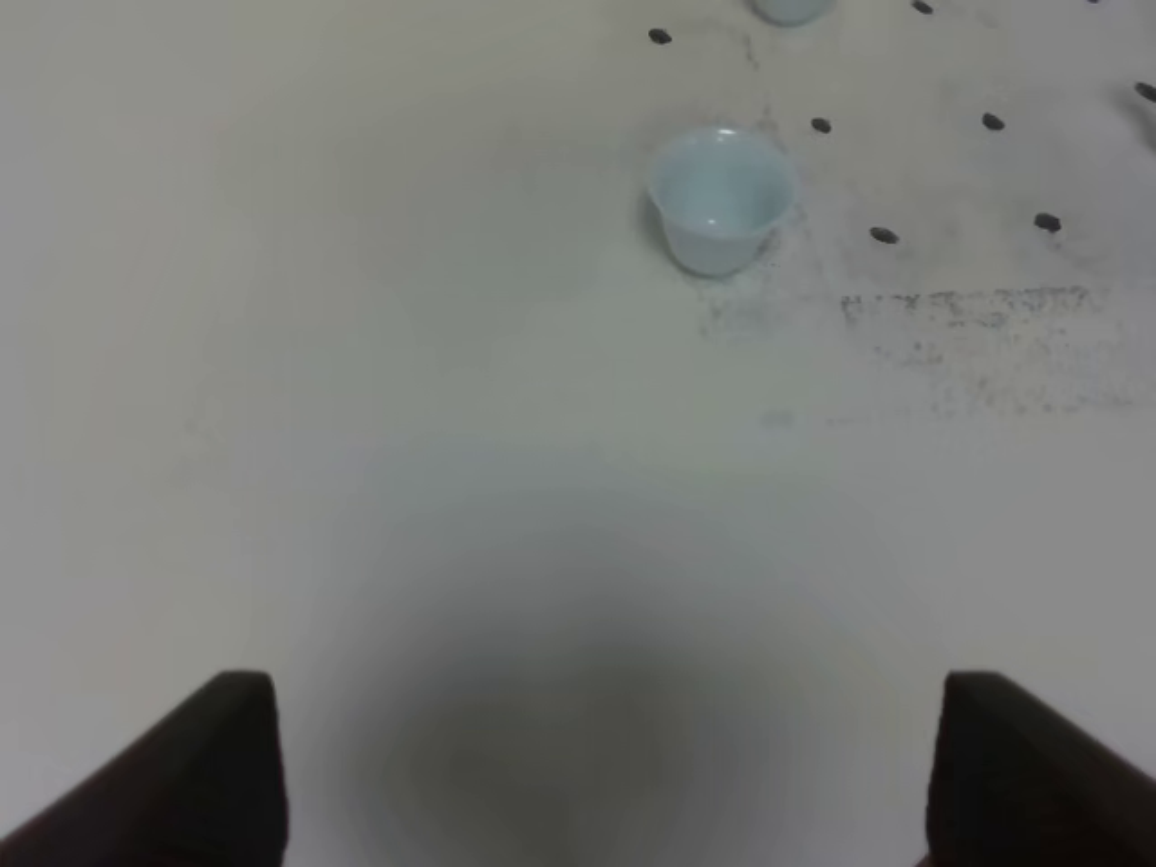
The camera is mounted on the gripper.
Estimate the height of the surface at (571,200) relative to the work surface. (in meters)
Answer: 0.000
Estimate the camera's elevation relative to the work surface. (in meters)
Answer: 0.341
